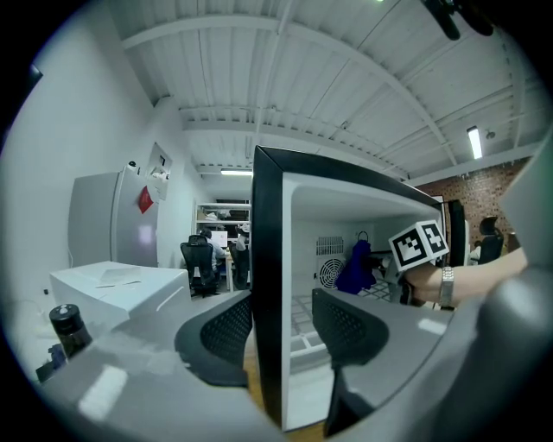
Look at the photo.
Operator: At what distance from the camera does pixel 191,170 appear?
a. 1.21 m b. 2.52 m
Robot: b
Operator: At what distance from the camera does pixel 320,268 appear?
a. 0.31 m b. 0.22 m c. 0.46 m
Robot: a
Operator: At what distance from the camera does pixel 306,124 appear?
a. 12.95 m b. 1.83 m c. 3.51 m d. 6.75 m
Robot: b
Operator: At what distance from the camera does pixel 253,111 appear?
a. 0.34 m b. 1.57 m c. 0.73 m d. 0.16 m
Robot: b
